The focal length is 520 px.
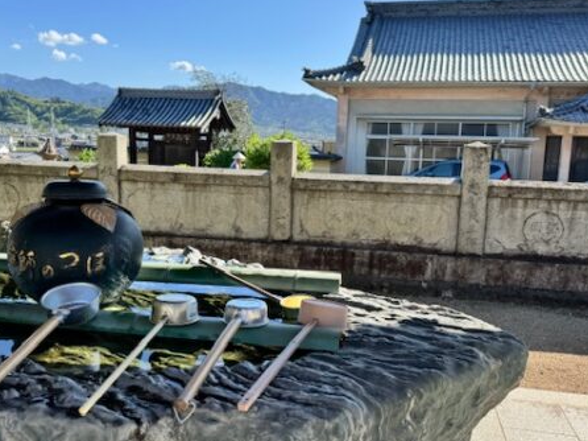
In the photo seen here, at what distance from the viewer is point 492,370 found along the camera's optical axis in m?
2.05

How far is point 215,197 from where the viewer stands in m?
6.90

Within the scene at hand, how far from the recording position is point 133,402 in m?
1.55

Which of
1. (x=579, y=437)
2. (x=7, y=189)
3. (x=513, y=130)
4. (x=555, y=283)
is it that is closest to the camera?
(x=579, y=437)

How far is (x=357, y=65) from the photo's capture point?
52.7ft

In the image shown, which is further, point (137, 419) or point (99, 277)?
point (99, 277)

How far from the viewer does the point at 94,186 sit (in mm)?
2066

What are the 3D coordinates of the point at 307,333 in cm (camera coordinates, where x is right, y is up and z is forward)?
(5, -41, 192)

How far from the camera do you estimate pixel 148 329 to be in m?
1.96

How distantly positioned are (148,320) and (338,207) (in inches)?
190

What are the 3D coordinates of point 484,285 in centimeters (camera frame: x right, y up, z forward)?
(230, -79, 637)

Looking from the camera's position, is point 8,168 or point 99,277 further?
point 8,168

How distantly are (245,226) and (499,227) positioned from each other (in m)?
3.14

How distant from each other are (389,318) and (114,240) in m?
1.29

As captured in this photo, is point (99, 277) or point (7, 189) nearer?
point (99, 277)

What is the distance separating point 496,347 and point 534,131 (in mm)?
14823

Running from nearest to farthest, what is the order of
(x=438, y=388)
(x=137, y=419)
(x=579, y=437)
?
(x=137, y=419) → (x=438, y=388) → (x=579, y=437)

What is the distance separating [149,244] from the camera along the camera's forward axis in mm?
7080

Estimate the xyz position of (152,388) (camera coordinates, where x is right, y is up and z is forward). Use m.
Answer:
(-0.44, -0.52, 1.62)

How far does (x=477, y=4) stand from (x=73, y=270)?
20.2m

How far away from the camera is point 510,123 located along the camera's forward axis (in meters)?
15.5

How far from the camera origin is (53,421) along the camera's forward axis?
1455mm

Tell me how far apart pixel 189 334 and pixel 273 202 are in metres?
4.80
